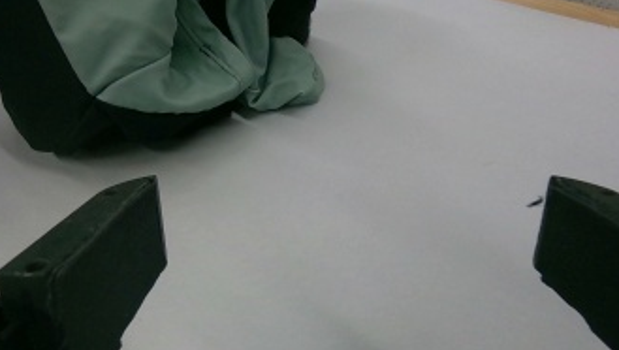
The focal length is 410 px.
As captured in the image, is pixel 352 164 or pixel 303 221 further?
pixel 352 164

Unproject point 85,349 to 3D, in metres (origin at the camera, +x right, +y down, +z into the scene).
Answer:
(-0.034, 0.027, 0.063)

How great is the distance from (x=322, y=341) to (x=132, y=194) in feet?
0.343

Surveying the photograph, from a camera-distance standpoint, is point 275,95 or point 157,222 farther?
point 275,95

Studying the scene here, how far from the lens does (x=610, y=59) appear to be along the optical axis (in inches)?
11.65

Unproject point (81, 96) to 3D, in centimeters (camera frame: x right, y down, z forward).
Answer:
(-10.5, -3.6, 18.7)

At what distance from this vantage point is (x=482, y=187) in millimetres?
208

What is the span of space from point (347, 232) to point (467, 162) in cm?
8.2

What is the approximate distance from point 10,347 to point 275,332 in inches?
4.40

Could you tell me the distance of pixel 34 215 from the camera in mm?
203

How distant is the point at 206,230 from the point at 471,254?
121 millimetres

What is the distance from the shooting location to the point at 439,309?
0.531ft

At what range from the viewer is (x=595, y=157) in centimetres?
22.2

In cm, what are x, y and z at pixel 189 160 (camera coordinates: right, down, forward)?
(-6.7, -0.8, 22.8)

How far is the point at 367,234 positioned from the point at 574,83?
197 millimetres

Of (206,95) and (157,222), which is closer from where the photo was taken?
(157,222)

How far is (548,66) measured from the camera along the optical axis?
0.290 meters

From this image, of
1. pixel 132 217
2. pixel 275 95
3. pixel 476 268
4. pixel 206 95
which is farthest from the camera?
pixel 275 95

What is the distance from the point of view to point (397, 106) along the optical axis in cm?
26.0

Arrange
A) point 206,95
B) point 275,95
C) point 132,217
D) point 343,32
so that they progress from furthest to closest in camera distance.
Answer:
point 343,32, point 275,95, point 206,95, point 132,217

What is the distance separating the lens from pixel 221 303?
0.546 feet

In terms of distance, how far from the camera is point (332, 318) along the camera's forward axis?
0.161m

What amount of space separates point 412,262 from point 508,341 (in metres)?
0.046
